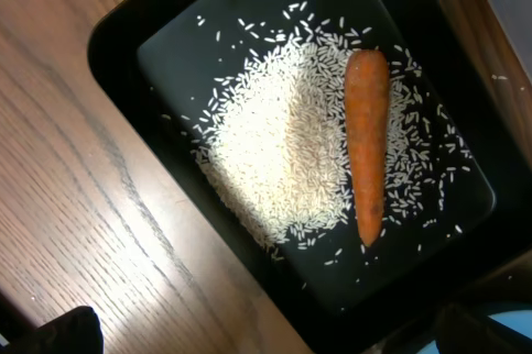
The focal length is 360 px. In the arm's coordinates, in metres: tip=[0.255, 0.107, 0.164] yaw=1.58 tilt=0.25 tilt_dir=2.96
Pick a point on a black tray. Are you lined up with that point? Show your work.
Black tray: at (497, 205)
Spot straight below the gripper: (253, 197)
Gap right in the picture ≈ 0.182 m
Gap up in the picture ≈ -0.006 m
Picture right, in the arm's axes = (cos(yaw), sin(yaw)) = (cos(1.58), sin(1.58)) = (-0.009, 1.000)
Picture up, in the arm's axes = (-sin(yaw), cos(yaw)) = (-1.000, -0.009)
Move = gap right × picture right + gap up × picture up = 0.182 × (-0.009, 1.000) + (-0.006) × (-1.000, -0.009) = (0.004, 0.182) m
Target = tip + move = (0.255, 0.107) + (0.004, 0.182) = (0.259, 0.289) m
Distance to move = √(0.004² + 0.182²) = 0.182 m
Lined up (within 0.02 m)? 0.182 ≥ 0.02, so no
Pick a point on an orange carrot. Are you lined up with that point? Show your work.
Orange carrot: at (367, 81)
Spot straight below the gripper: (253, 197)
Gap right in the picture ≈ 0.069 m
Gap up in the picture ≈ 0.077 m
Picture right, in the arm's axes = (cos(yaw), sin(yaw)) = (cos(1.58), sin(1.58)) = (-0.009, 1.000)
Picture up, in the arm's axes = (-sin(yaw), cos(yaw)) = (-1.000, -0.009)
Move = gap right × picture right + gap up × picture up = 0.069 × (-0.009, 1.000) + 0.077 × (-1.000, -0.009) = (-0.078, 0.068) m
Target = tip + move = (0.255, 0.107) + (-0.078, 0.068) = (0.177, 0.175) m
Distance to move = √((-0.078)² + 0.068²) = 0.103 m
Lined up (within 0.02 m)? 0.103 ≥ 0.02, so no
